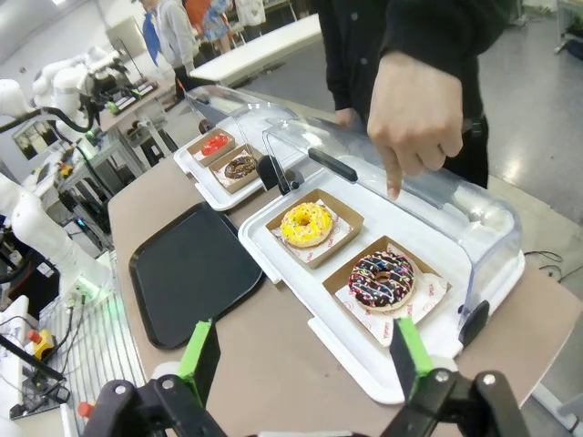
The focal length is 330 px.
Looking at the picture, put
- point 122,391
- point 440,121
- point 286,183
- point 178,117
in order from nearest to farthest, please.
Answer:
point 122,391 → point 440,121 → point 286,183 → point 178,117

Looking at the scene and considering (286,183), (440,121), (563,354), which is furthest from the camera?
(563,354)

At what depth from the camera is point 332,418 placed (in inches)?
14.52

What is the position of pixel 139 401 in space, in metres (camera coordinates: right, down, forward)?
(-0.050, 0.058, 0.089)

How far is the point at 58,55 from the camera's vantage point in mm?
3420

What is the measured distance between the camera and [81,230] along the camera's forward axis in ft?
7.40

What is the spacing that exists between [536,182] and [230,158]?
1.61 meters

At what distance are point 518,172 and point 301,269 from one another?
5.411 feet

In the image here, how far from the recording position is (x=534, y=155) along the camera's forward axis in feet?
5.16

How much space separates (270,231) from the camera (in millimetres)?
619

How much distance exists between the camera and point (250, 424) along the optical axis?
0.40m

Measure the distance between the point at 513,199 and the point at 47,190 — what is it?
107.05 inches

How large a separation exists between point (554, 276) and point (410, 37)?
1.38 m

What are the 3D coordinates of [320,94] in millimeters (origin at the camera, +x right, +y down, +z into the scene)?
(284, -1326, 3144)

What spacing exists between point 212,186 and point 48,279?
1.58 metres

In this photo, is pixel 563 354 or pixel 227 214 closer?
pixel 227 214

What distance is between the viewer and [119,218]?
0.92 meters

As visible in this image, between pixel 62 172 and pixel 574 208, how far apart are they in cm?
303.3

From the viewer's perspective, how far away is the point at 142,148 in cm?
252.2

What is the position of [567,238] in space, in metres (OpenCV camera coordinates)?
(1.289, 0.065, 1.154)

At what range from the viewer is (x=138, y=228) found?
0.84 m

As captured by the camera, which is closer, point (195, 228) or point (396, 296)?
point (396, 296)

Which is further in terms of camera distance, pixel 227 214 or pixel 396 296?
pixel 227 214
